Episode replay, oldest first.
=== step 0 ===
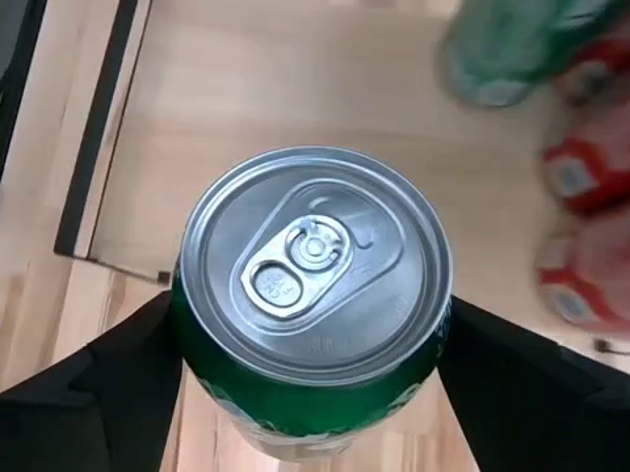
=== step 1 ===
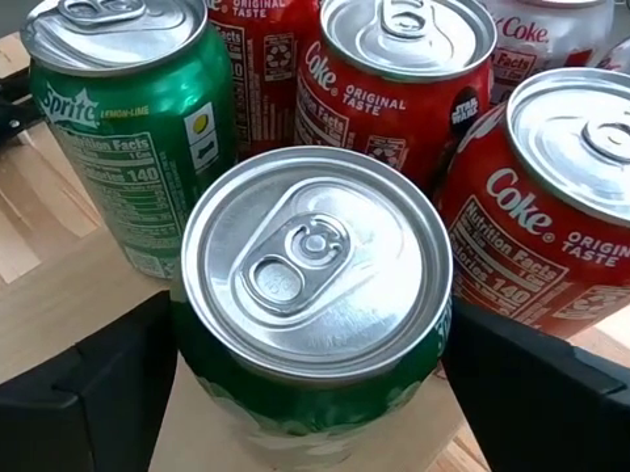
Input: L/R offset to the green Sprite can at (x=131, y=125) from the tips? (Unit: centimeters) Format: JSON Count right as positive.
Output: {"right_cm": -5.4}
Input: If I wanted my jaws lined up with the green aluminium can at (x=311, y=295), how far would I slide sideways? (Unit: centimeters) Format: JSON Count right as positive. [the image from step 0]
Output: {"right_cm": -0.4}
